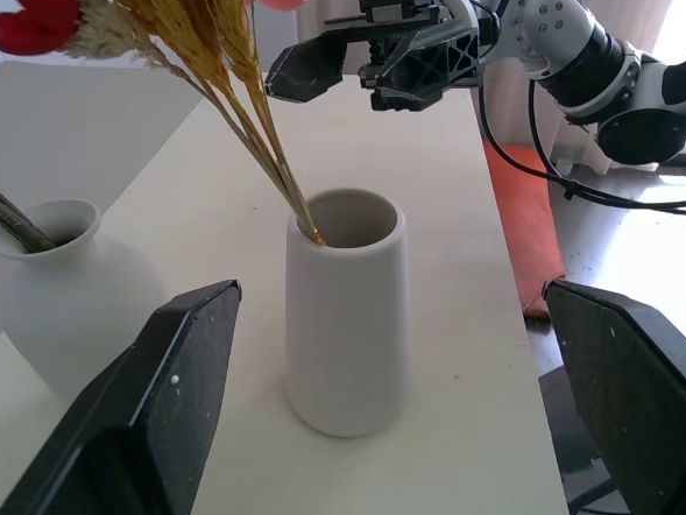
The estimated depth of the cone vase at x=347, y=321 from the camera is 22.1 centimetres.
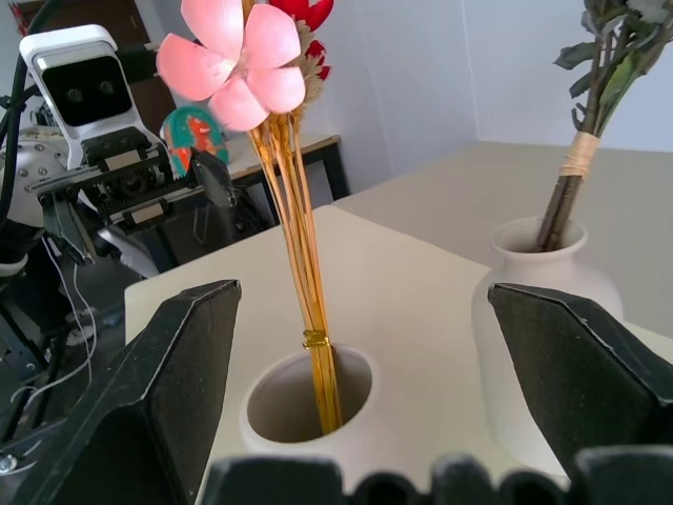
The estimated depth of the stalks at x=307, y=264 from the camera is 19.2 centimetres.
